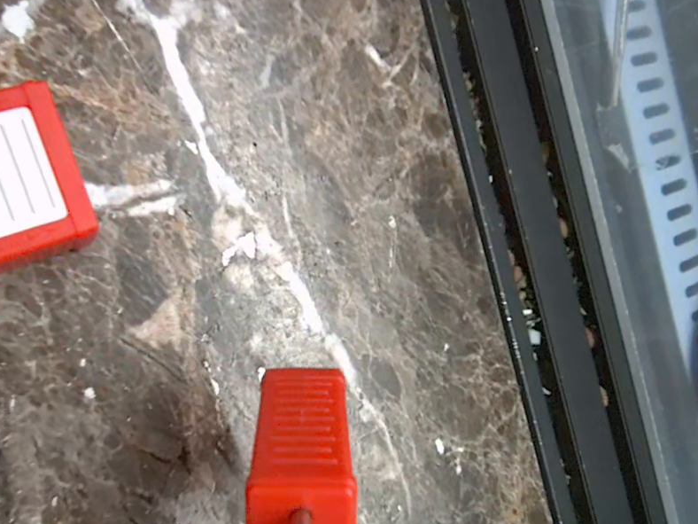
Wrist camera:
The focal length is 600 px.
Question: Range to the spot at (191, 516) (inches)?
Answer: 6.7 inches.

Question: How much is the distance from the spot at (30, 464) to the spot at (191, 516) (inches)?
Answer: 1.9 inches.

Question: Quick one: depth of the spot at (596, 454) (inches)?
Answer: 9.8 inches.

